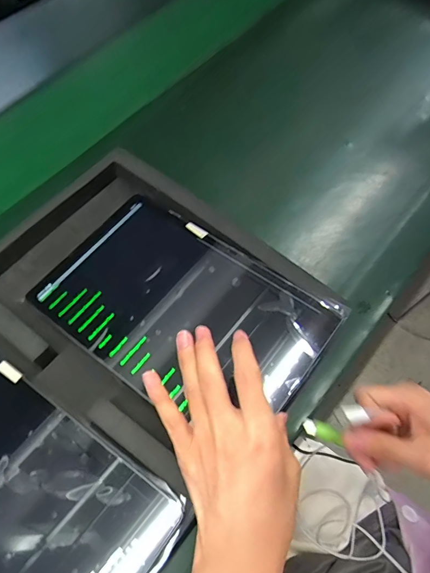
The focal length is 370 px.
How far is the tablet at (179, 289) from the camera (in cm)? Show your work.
Endpoints: (68, 256), (299, 389)
Physical size ≈ 25.0 cm
Apparent size = √((299 − 68)² + (389 − 256)²) = 267 px
Distance from the camera = focal length × physical size / apparent size = 370 × 25.0 / 267 = 34.6 cm
